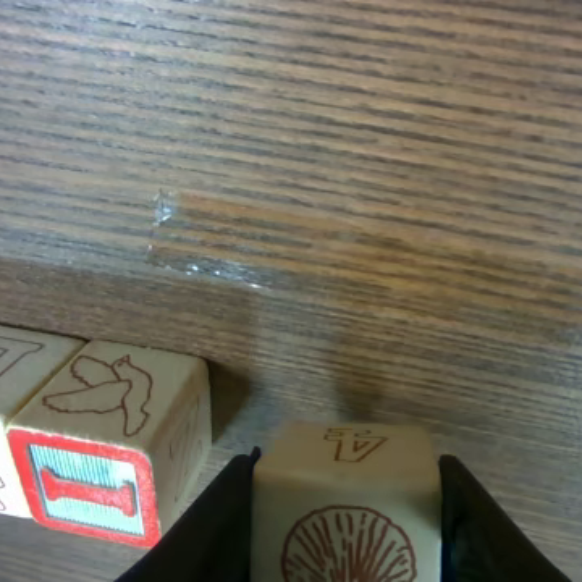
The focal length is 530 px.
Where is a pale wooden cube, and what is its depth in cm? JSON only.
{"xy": [346, 493], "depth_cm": 7.9}
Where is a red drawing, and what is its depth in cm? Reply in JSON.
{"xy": [346, 547], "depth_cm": 7.9}
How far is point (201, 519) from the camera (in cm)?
6.8
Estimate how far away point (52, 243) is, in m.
0.112
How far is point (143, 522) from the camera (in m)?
0.105
